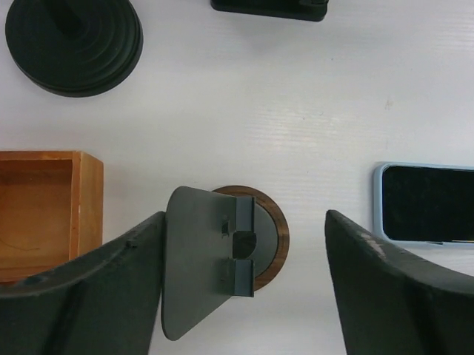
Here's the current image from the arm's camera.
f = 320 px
How far should you strafe to line up with the wooden box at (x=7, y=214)? Round it. Reply in plain English.
Approximately 20 cm left.
Find the distance between the wooden box and the camera. Round it. Reply in plain English.
The wooden box sits about 26 cm away.
How far forward, along the gripper's axis, is the light blue case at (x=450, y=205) from the tips of the jaws? Round it. Reply in plain English.
Roughly 9 cm ahead of the tips.
The gripper needs to line up with the light blue case; what side-to-side move does that take? Round it. Reply in plain English.
It's 19 cm right.
